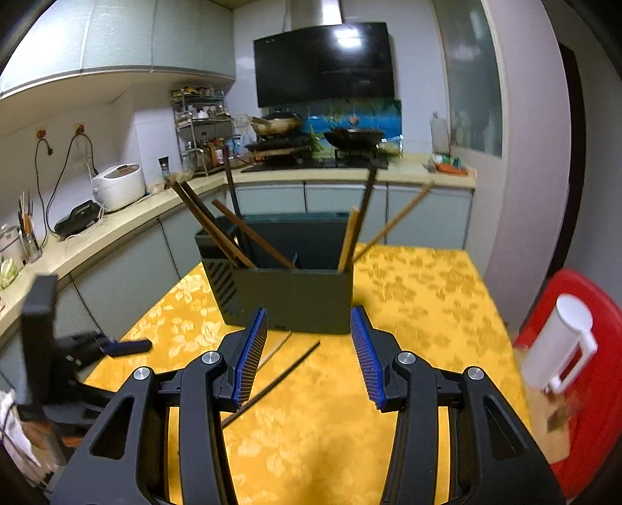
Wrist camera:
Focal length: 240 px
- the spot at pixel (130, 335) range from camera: 342 mm
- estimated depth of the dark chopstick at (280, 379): 279 mm
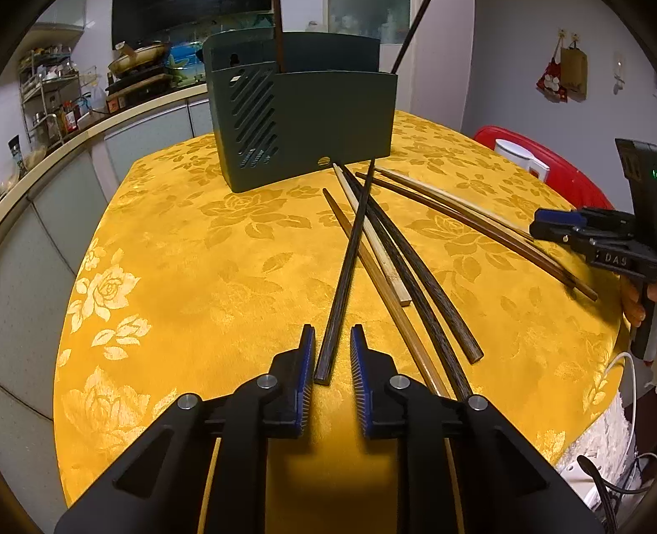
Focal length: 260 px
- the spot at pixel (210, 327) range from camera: 135 mm
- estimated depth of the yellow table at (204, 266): 170 mm
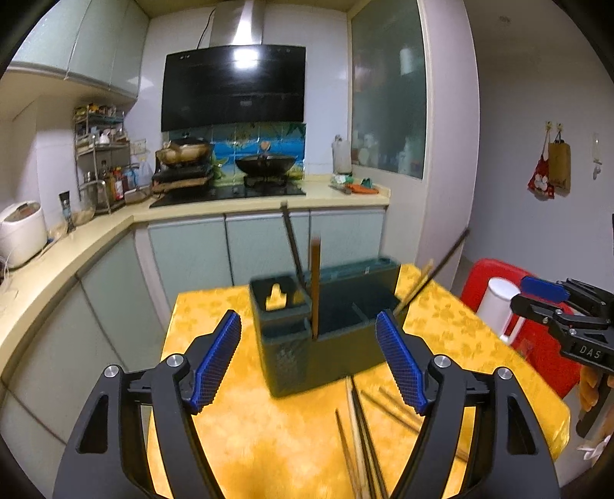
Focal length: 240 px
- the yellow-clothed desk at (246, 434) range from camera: 237 mm
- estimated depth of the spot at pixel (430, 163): 760 mm
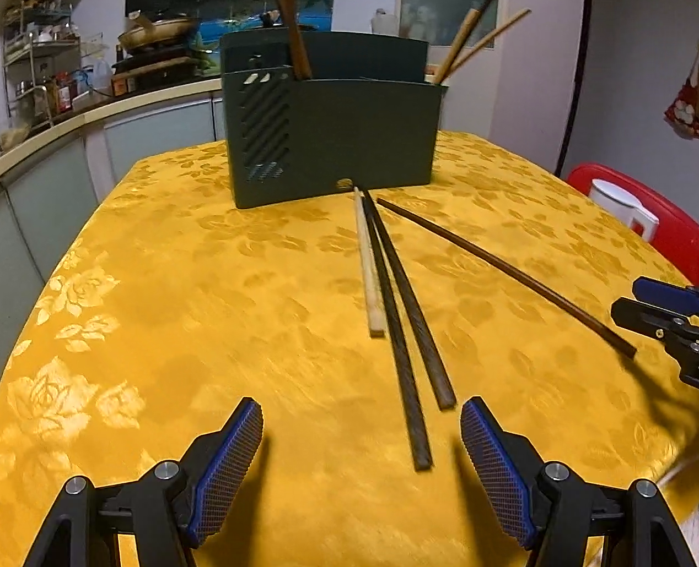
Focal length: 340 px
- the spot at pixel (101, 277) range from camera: 217 mm
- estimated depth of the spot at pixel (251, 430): 103 mm
